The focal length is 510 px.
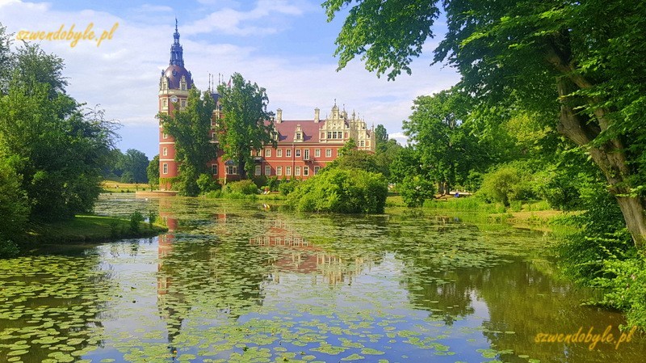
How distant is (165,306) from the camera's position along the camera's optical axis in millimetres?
8969

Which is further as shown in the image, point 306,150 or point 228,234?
point 306,150

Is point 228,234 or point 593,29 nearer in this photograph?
point 593,29

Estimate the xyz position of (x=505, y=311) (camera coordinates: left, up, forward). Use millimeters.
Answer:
(-3347, -2379, 9305)

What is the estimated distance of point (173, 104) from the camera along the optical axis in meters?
67.4

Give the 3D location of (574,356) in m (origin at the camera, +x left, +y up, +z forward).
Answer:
(-3.41, -2.37, 6.89)

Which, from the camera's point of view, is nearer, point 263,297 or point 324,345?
point 324,345

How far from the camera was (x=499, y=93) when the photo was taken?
966 cm

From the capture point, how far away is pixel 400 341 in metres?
7.30

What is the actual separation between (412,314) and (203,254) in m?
8.04

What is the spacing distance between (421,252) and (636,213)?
29.6 feet

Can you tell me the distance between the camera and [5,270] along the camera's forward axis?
1154 centimetres

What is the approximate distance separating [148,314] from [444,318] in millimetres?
4956

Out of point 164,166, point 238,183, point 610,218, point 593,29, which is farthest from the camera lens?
point 164,166

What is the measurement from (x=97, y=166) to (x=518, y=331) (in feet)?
59.8

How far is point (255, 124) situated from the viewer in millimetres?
63125

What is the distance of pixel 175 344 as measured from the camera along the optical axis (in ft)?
22.8

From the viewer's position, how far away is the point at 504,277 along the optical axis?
40.8 ft

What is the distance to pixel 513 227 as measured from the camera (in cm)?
2597

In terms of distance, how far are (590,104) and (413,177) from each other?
38231 millimetres

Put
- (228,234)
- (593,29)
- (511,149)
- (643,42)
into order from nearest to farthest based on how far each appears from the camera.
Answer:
(643,42) → (593,29) → (228,234) → (511,149)

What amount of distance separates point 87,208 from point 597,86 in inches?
725

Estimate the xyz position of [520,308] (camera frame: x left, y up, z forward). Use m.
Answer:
(-3.70, -2.38, 9.54)
